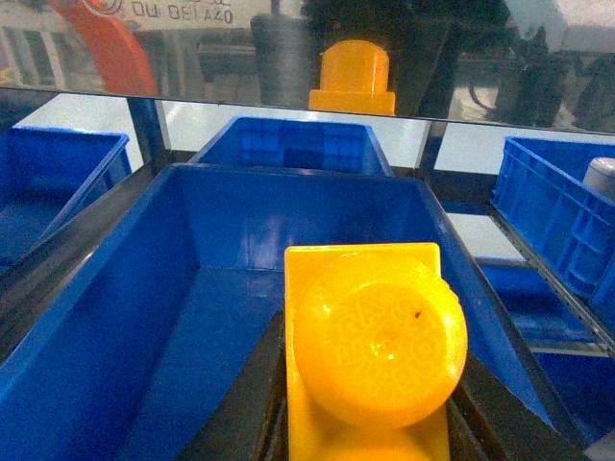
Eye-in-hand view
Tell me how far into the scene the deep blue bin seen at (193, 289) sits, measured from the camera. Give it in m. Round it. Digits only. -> 0.58
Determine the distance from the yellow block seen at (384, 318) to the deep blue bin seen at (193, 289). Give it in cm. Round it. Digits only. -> 55
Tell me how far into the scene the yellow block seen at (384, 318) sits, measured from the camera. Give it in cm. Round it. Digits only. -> 7
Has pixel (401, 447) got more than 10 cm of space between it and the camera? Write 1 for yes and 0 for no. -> 0
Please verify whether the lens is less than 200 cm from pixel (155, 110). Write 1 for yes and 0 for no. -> 1
